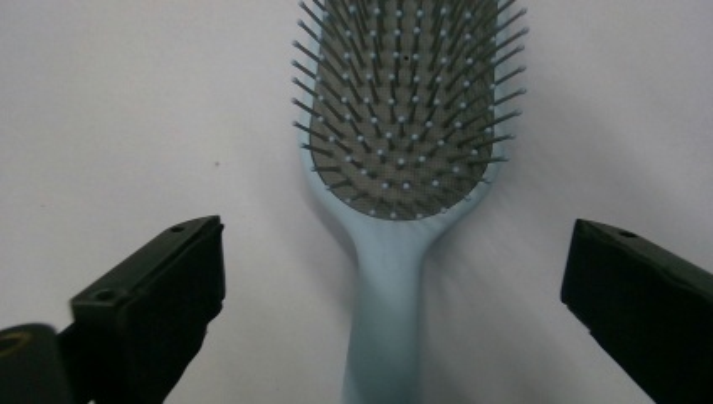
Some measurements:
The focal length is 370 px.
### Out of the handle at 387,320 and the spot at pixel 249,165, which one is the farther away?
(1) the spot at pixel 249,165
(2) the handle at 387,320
(1)

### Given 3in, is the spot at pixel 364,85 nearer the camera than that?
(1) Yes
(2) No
(2)

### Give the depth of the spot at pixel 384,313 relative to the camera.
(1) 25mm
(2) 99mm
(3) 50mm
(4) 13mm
(2)

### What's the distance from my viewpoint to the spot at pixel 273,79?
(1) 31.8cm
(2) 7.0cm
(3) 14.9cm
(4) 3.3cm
(3)

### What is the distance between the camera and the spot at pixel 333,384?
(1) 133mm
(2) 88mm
(1)

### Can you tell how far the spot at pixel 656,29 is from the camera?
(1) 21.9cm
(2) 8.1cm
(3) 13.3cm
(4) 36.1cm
(3)

